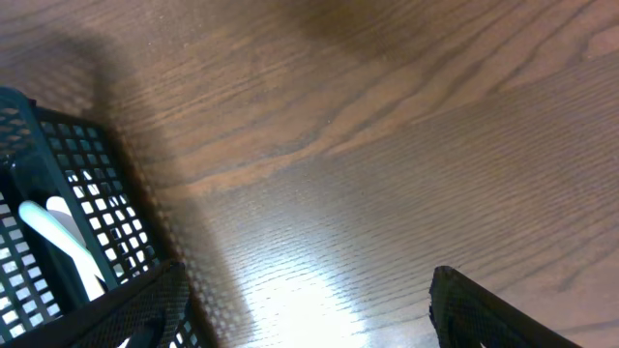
Would the white utensil handle @ (59, 241) remain out ahead of the end effector after it moves 80 mm forward?
Answer: yes
Looking at the image, how far left or right of the fingertips is the white utensil handle @ (59, 241)? A rough figure will do.
Answer: left 218 mm
